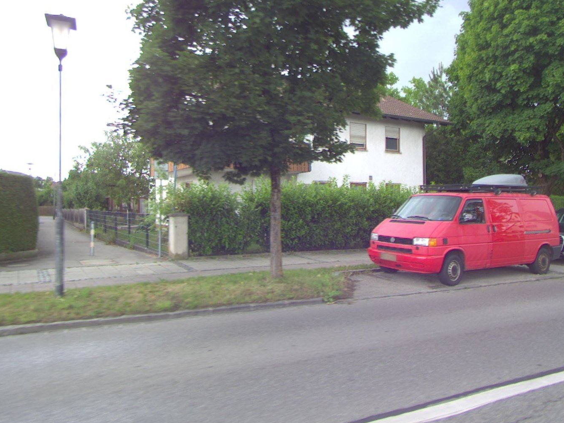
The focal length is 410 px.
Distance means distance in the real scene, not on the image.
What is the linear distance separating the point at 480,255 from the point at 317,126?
459 cm

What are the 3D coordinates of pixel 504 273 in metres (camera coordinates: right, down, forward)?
(5.03, 1.35, 10.04)

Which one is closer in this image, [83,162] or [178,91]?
[178,91]

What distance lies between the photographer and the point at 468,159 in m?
25.9

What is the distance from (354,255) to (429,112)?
1375 cm

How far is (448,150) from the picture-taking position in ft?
86.8

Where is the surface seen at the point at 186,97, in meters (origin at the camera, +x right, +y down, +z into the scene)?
(-1.37, -1.57, 5.81)

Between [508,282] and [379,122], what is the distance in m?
13.7

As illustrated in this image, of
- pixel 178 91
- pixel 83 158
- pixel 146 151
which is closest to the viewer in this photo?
pixel 178 91

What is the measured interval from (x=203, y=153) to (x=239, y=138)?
0.66 metres

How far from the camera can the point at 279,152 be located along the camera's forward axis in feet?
23.4

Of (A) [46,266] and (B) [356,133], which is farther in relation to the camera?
(B) [356,133]

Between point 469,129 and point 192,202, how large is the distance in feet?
67.1

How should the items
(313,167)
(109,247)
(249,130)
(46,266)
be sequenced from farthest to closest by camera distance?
1. (313,167)
2. (109,247)
3. (46,266)
4. (249,130)

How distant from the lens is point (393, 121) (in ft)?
71.0

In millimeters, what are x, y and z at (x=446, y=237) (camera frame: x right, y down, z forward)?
(3299, 496, 8791)

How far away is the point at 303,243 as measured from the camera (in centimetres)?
1315

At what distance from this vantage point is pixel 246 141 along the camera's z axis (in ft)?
22.0

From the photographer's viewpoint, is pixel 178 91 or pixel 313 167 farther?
pixel 313 167

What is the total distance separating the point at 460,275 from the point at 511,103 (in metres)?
14.9

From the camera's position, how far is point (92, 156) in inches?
1201

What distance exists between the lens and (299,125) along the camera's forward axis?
7022 mm

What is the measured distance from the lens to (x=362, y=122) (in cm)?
2062
